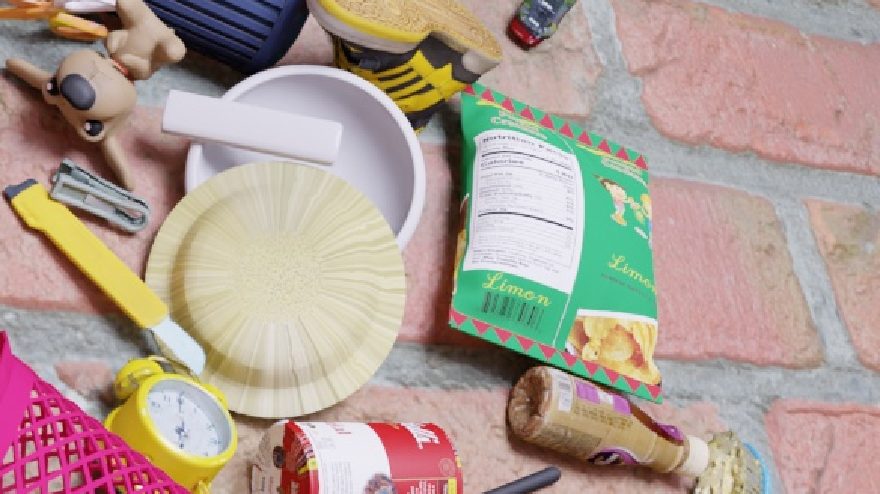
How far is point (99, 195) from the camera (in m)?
0.973
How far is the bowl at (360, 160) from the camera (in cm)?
103.7
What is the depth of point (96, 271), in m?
0.946
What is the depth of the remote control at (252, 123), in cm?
100.5
